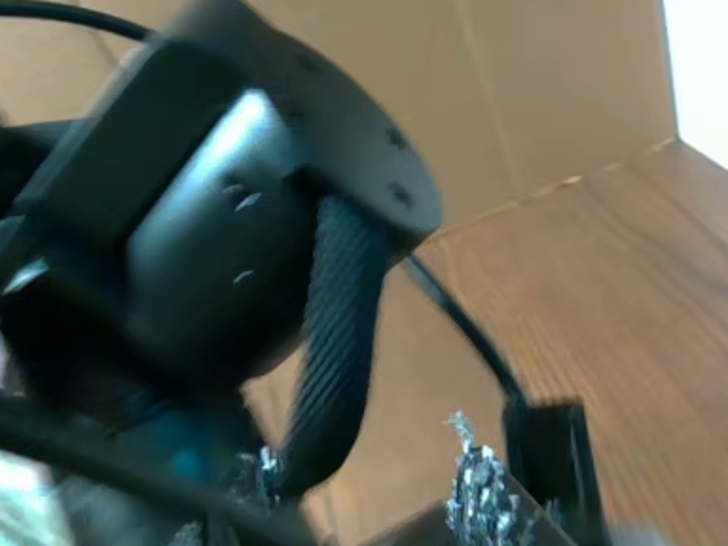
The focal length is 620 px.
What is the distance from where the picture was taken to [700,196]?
2.379ft

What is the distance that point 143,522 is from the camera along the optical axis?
12.8cm

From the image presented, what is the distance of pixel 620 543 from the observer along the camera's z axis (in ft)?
0.37

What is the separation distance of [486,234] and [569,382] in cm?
29.1

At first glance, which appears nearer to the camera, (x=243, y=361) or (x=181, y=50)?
(x=181, y=50)

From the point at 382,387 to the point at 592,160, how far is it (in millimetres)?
428

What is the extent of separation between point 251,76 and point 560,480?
0.11 m

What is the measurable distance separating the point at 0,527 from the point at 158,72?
133.4cm

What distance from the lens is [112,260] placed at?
4.93 inches

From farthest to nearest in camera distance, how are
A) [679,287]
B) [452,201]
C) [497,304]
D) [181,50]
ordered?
[452,201]
[497,304]
[679,287]
[181,50]

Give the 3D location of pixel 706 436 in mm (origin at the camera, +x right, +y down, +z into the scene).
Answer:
(276, 133, 496)

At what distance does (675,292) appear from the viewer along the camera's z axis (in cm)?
62.6

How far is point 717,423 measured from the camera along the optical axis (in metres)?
0.50

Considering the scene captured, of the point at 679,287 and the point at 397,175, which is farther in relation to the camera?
the point at 679,287

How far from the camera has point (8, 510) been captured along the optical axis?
1119mm

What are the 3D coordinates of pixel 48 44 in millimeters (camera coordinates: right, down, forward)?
(-343, -248, 663)

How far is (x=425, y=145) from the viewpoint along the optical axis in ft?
2.63

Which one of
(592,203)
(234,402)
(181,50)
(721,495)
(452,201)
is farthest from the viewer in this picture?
(452,201)

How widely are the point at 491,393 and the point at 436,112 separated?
359mm

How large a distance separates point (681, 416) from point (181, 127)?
52.5cm

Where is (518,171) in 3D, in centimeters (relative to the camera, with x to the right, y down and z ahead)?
(20.8, -13.6, 83.6)

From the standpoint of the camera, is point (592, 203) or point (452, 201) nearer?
point (592, 203)

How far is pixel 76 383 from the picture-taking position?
0.14 meters
